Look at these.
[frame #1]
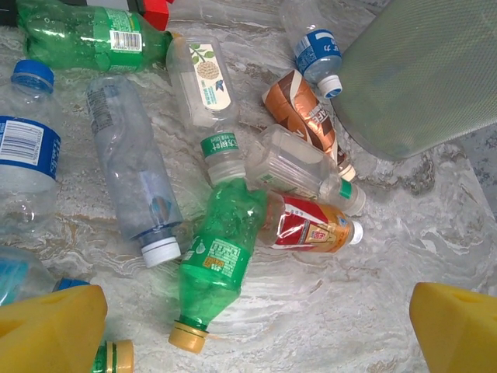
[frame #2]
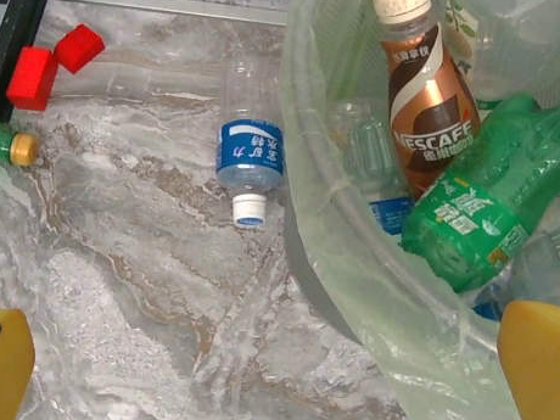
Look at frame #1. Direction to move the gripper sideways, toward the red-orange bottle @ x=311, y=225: right.
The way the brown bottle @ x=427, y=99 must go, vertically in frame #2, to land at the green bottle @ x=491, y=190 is down.
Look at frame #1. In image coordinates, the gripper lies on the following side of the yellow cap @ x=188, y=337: right.
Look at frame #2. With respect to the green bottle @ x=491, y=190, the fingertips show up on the left side of the frame.
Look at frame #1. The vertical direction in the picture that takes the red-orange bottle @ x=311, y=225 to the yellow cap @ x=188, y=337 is down.
